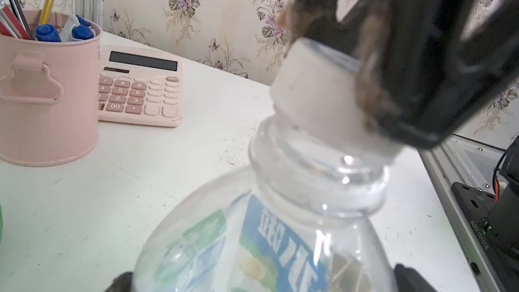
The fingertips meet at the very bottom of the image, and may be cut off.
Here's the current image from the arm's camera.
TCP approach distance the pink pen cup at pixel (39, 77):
7.1 inches
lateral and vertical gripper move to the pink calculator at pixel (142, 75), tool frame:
7.3 inches left; 3.2 inches down
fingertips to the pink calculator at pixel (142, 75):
16.6 inches
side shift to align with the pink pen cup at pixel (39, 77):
7.5 inches left
